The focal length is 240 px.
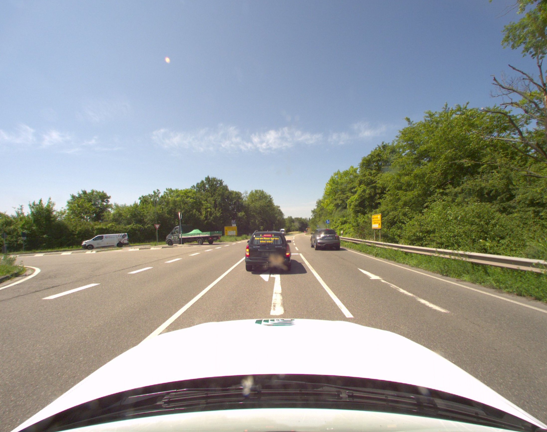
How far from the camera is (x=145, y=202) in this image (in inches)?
1930

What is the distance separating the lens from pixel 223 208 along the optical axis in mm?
59921

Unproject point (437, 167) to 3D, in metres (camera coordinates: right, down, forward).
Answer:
(9.02, -2.59, 13.48)

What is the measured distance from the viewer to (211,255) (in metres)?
13.9

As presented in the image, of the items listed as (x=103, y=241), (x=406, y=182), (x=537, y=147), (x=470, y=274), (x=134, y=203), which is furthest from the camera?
(x=134, y=203)

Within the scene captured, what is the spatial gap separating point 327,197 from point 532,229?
153 ft

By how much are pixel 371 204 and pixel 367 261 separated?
16.3 m

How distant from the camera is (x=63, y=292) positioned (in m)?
5.88

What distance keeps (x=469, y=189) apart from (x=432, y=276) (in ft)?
18.1

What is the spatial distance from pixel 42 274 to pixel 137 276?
164 inches

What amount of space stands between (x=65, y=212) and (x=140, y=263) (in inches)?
1558

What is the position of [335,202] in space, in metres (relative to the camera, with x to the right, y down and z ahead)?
(10.52, -2.19, 41.15)

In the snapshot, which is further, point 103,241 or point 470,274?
point 103,241

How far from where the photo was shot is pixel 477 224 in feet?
31.9

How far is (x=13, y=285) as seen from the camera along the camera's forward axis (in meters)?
6.93

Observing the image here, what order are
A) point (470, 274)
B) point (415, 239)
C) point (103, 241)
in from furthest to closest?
point (103, 241), point (415, 239), point (470, 274)

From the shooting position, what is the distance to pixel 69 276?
819cm

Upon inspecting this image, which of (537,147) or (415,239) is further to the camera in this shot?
(415,239)

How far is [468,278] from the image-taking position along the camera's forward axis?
266 inches

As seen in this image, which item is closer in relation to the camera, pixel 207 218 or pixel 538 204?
pixel 538 204

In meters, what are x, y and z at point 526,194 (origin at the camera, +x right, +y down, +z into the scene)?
(9.18, -0.76, 8.89)

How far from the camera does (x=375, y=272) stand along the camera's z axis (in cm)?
831

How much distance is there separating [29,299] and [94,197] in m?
47.6
